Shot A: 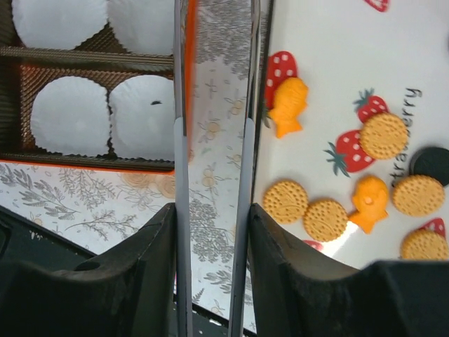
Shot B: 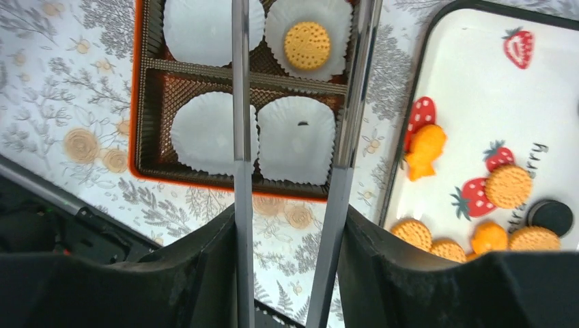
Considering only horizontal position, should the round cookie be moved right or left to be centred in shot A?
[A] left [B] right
[A] left
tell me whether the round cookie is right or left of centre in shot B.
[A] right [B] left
[A] right
